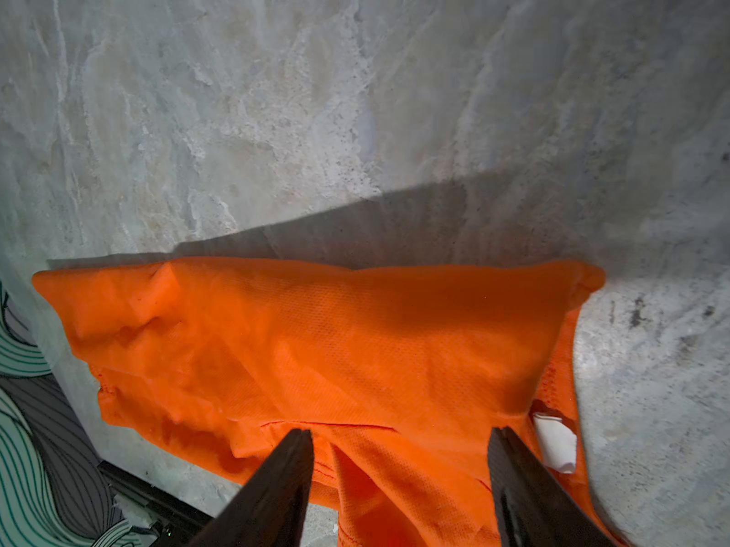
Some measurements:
1. How far away from the viewer does the spot at pixel (668, 306) sit?
A. 101 millimeters
B. 28 millimeters
C. 53 millimeters
D. 193 millimeters
A
2. which of the white label at pixel (556, 443) and the spot at pixel (122, 230) does the camera see from farther away
A. the spot at pixel (122, 230)
B. the white label at pixel (556, 443)
A
3. Estimate how far from the lens the spot at pixel (50, 351) is.
A. 116 millimeters
B. 251 millimeters
C. 540 millimeters
D. 1164 millimeters
C
